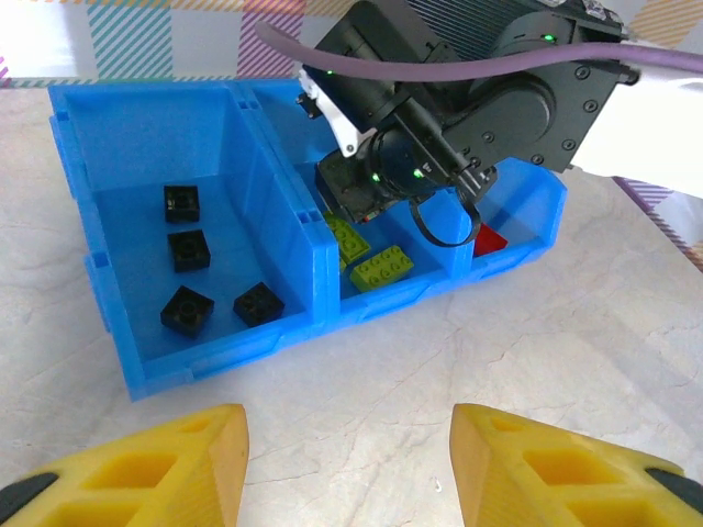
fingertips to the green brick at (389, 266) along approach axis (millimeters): 337
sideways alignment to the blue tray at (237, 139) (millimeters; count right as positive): -100
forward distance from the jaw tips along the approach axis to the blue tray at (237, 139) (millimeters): 342
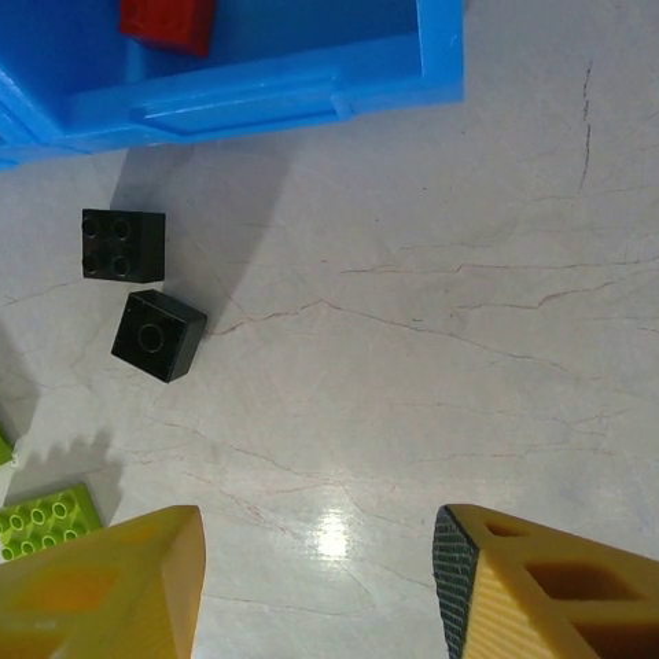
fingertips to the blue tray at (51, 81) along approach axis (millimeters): 141
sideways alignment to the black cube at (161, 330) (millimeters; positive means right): -69
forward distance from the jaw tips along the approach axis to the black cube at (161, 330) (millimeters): 147
